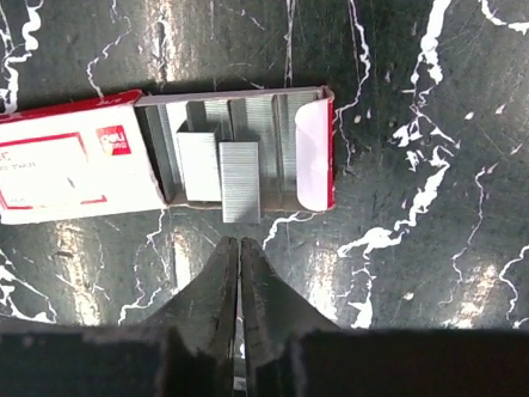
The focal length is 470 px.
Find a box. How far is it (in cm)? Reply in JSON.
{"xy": [99, 156], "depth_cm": 15.1}
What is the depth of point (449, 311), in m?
0.178
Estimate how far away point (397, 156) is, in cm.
14.7
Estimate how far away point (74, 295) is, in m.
0.212
